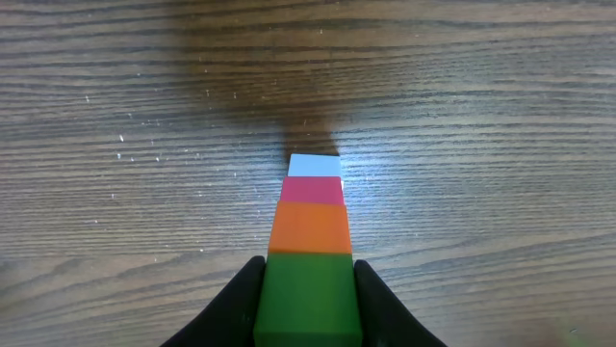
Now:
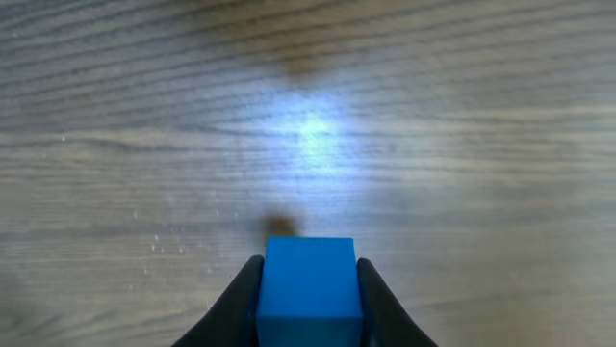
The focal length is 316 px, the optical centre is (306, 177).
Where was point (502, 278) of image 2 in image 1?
out of view
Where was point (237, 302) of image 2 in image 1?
on the gripper
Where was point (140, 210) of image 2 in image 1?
[94, 91]
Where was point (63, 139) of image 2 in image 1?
out of view
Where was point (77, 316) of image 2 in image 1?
[32, 265]
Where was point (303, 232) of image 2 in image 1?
[335, 126]
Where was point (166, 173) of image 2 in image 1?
[127, 20]
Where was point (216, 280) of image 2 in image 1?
[210, 210]
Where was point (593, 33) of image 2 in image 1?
out of view
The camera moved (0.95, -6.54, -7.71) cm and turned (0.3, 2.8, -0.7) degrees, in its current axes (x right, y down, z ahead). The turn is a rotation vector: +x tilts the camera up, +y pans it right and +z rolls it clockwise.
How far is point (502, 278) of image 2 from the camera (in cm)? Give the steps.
Match in image 1: out of view, so can't triangulate
Depth ≈ 26.1 cm
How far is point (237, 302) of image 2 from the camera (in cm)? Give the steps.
Match in image 1: it moves with the camera, so can't triangulate
Depth ≈ 6.8 cm
